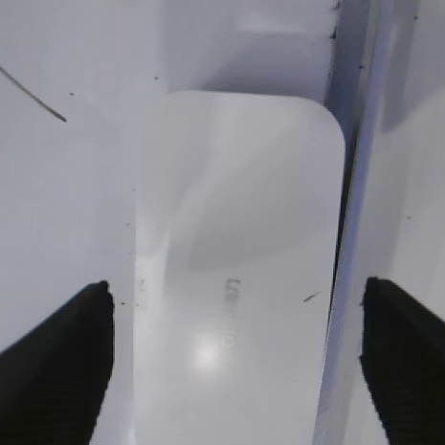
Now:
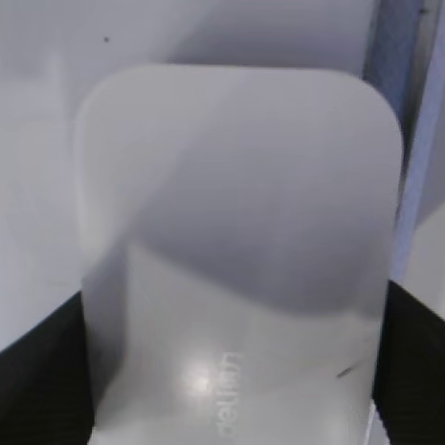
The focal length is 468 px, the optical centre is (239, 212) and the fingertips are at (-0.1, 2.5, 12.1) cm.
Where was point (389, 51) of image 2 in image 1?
[340, 91]
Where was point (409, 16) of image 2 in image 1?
[352, 69]
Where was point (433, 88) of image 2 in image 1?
[369, 117]
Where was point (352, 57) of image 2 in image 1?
[317, 93]
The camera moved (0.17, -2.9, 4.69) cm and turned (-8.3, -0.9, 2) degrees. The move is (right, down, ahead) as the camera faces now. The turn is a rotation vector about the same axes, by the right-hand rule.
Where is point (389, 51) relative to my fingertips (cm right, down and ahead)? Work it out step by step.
Match in image 1: (340, 91)
Lens distortion: small
Without the rotation = (340, 91) rotated by (8.3, 0.9, -2) degrees = (347, 11)
Disparity in x = 347 - 389 = -42 px
Pixels from centre = 347 - 239 = 108 px
Depth = (focal length * move right - pixels from centre * move ahead) / disparity = (468 * 0.17 - 108 * 4.69) / (-42) = (79.56 - 506.52) / (-42) = -426.96 / (-42) = 10.2 cm
Right of the camera = (x - centre x) * depth / focal length = (389 - 239) * 10.2 / 468 = 3.3 cm
Down from the camera = (y - centre y) * depth / focal length = (51 - 212) * 10.2 / 468 = -3.5 cm
Offset = (right, down, depth) - fingertips = (3.3, -3.5, 10.2) - (-0.1, 2.5, 12.1) = (3.4, -6.0, -1.9) cm
Between the fingers? no
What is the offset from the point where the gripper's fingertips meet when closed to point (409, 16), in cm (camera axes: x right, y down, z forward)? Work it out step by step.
Match in image 1: (352, 69)
Lens distortion: small
Without the rotation = (352, 69) rotated by (8.3, 0.9, -2) degrees = (360, -14)
Disparity in x = 360 - 409 = -49 px
Pixels from centre = 360 - 239 = 121 px
Depth = (focal length * move right - pixels from centre * move ahead) / disparity = (468 * 0.17 - 121 * 4.69) / (-49) = (79.56 - 567.49) / (-49) = -487.93 / (-49) = 10.0 cm
Right of the camera = (x - centre x) * depth / focal length = (409 - 239) * 10.0 / 468 = 3.6 cm
Down from the camera = (y - centre y) * depth / focal length = (16 - 212) * 10.0 / 468 = -4.2 cm
Offset = (right, down, depth) - fingertips = (3.6, -4.2, 10.0) - (-0.1, 2.5, 12.1) = (3.7, -6.7, -2.1) cm
Between the fingers? no
